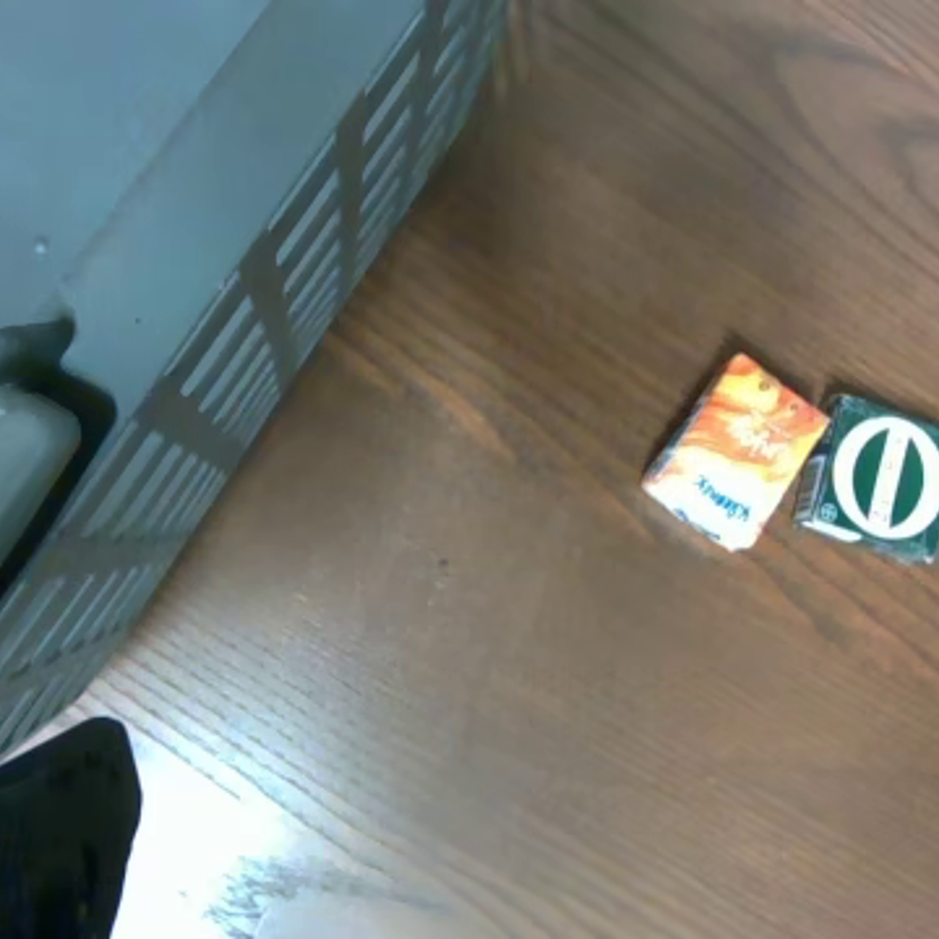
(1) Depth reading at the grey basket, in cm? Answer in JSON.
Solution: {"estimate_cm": 18.2}
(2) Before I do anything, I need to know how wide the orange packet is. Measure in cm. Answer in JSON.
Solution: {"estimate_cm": 5.3}
